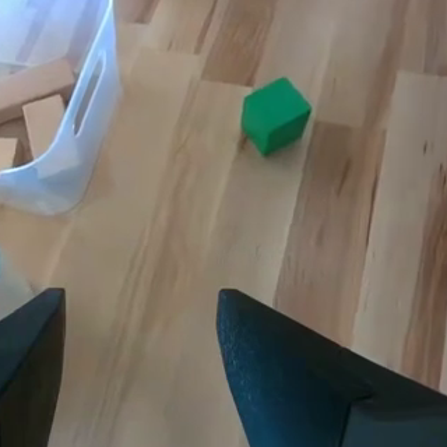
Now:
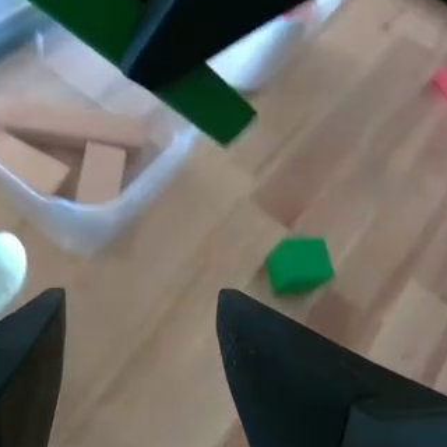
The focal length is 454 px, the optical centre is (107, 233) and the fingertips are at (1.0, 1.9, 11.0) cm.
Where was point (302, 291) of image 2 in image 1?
[290, 140]
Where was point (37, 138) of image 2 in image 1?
out of view
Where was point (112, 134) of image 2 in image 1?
[42, 86]
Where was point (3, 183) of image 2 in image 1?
out of view
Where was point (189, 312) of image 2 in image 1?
[188, 212]
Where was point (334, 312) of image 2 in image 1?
[330, 142]
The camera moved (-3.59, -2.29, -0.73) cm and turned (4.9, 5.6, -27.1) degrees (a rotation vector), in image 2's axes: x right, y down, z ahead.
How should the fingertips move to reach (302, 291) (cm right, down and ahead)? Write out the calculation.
Match in image 1: (290, 140)
Lens distortion: small
Corrected for the turn = (290, 140) rotated by (-4.9, -5.6, 27.1) degrees = (253, 260)
Shift in x = 253 − 302 = -49 px
Pixels from centre = 253 − 107 = 146 px
Depth = (focal length × move right − pixels from centre × move ahead) / shift = (454 × (-3.59) − 146 × (-0.73)) / (-49) = (-1629.86 − (-106.58)) / (-49) = -1523.28 / (-49) = 31.1 cm
Right of the camera = (x − centre x) × depth / focal length = (302 − 107) × 31.1 / 454 = 13.4 cm
Down from the camera = (y − centre y) × depth / focal length = (291 − 233) × 31.1 / 454 = 4.0 cm
Offset = (right, down, depth) − fingertips = (13.4, 4.0, 31.1) − (1.0, 1.9, 11.0) = (12.4, 2.1, 20.1) cm
If I closed now, would that point be between the fingertips? no
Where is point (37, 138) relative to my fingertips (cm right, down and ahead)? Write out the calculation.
Match in image 1: out of view, so can't triangulate
Depth by eye ≈ 34.5 cm
Right of the camera = (x − centre x) × depth / focal length = (37 − 107) × 34.5 / 454 = -5.3 cm
Down from the camera = (y − centre y) × depth / focal length = (138 − 233) × 34.5 / 454 = -7.2 cm
Offset = (right, down, depth) − fingertips = (-5.3, -7.2, 34.5) − (1.0, 1.9, 11.0) = (-6.3, -9.1, 23.5) cm
If I closed now, would that point be between the fingertips? no
